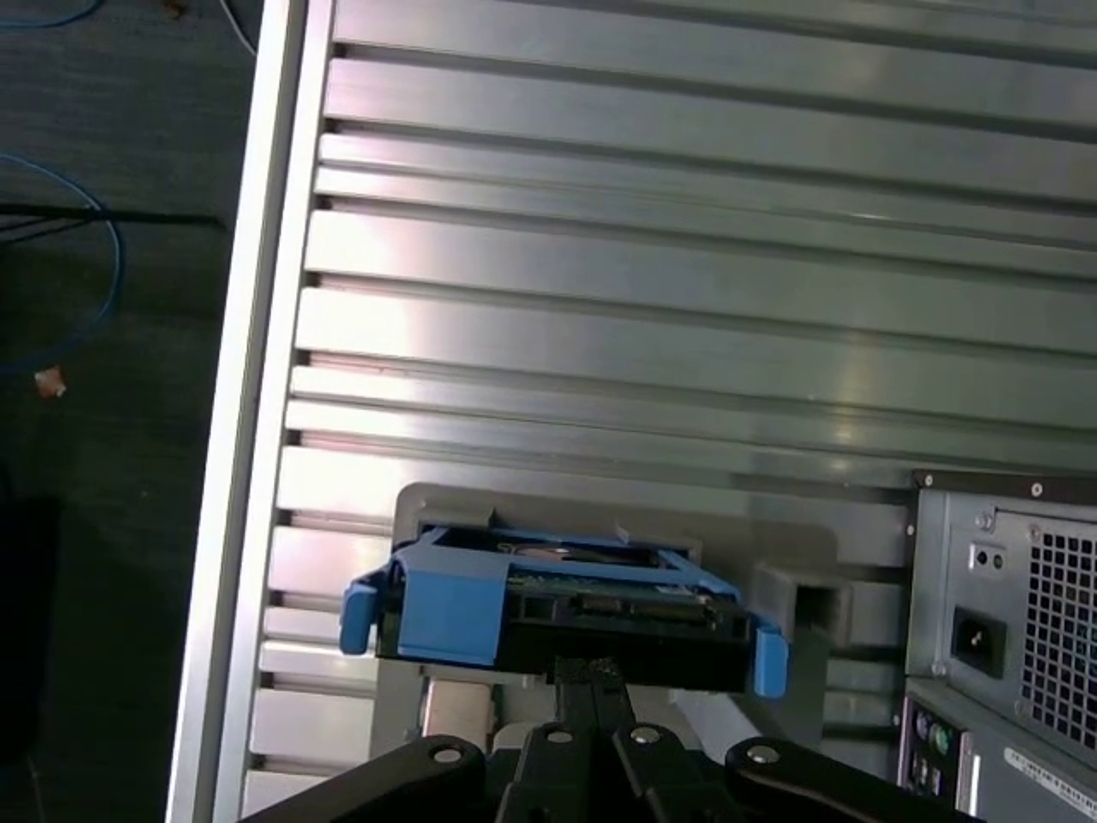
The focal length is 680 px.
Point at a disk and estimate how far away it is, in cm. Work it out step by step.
Position in the image: (568, 609)
Opposite edges: (348, 585), (774, 625)
Apparent size = √((774 - 348)² + (625 - 585)²) = 428 px
True size ≈ 11.5 cm
Distance from the camera = focal length · true size / apparent size = 680 · 11.5 / 428 = 18.3 cm
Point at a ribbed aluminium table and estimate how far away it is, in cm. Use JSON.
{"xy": [686, 258], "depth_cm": 34.3}
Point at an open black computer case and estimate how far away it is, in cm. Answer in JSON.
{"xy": [1012, 633], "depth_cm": 28.0}
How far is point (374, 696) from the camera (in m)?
0.33
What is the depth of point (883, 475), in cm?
34.1
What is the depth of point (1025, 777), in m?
0.25
